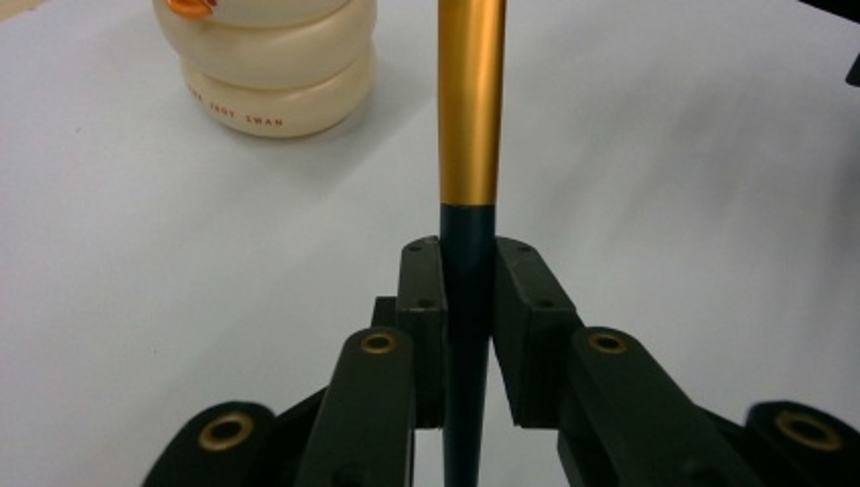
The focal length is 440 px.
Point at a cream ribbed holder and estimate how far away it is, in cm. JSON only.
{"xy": [268, 70], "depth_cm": 19.3}
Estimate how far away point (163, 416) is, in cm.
16.6
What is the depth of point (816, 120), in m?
0.292
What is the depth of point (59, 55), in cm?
25.3
